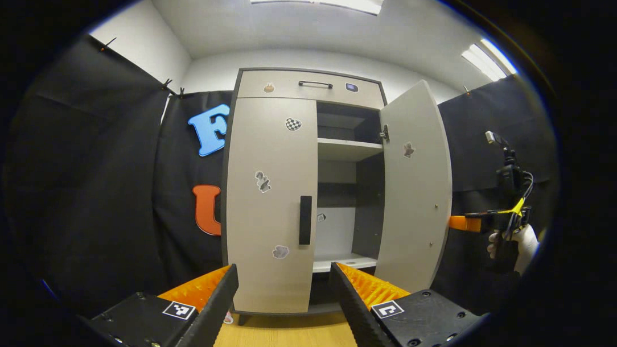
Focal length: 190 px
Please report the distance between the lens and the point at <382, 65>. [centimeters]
147.2 cm

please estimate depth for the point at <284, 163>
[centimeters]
48.9 cm

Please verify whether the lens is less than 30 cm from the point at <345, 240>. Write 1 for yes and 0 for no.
0

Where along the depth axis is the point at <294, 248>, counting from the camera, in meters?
0.465 m

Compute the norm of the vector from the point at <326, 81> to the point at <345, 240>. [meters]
0.756 m

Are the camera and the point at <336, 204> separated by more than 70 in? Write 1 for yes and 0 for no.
0

